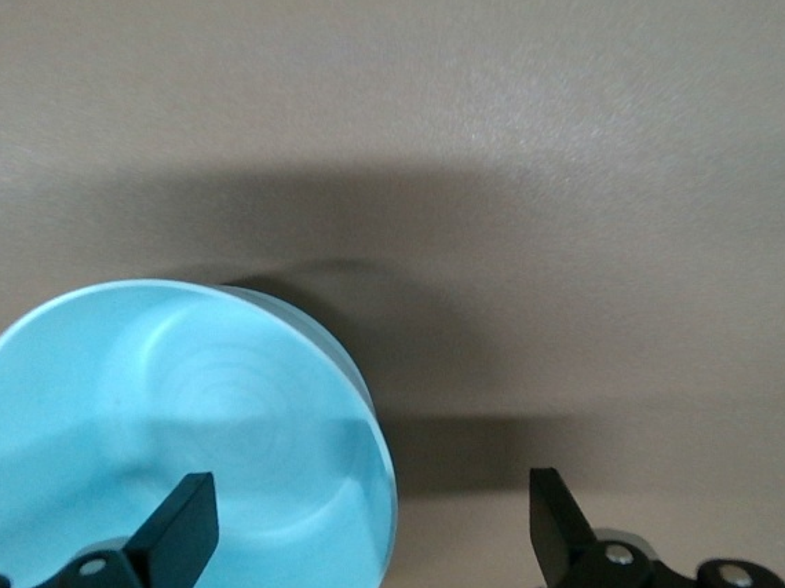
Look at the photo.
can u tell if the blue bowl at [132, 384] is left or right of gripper The answer is left.
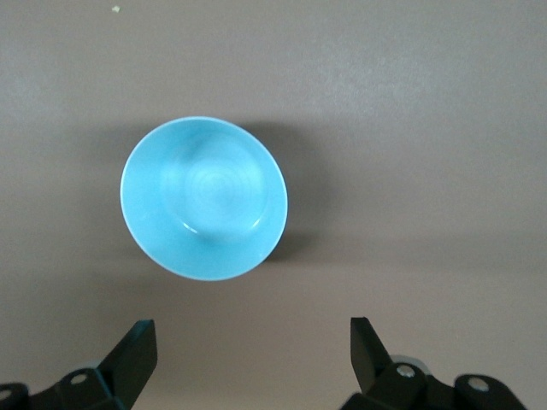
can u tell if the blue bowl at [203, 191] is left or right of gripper The answer is left.
